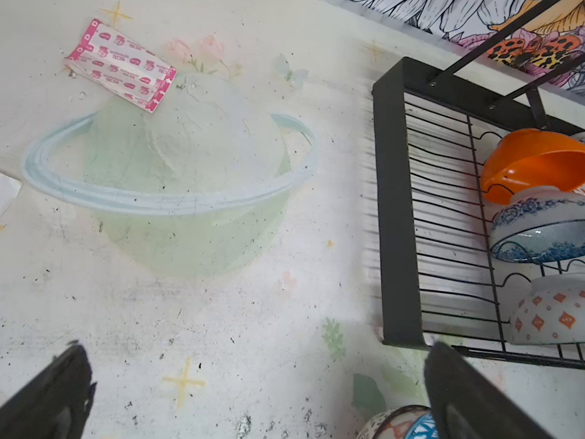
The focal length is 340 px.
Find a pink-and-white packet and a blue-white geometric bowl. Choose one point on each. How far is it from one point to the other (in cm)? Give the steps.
Pink-and-white packet: at (107, 58), depth ≈ 32.7 cm
Blue-white geometric bowl: at (554, 225), depth ≈ 34.5 cm
Gap across the image ≈ 46.8 cm
Depth gap = 34.5 - 32.7 = 1.8 cm
Total distance = √(gap across the image² + depth gap²) = √(46.8² + 1.8²) = 46.8 cm
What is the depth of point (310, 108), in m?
0.398
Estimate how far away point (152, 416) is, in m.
0.253
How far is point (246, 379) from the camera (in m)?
0.284
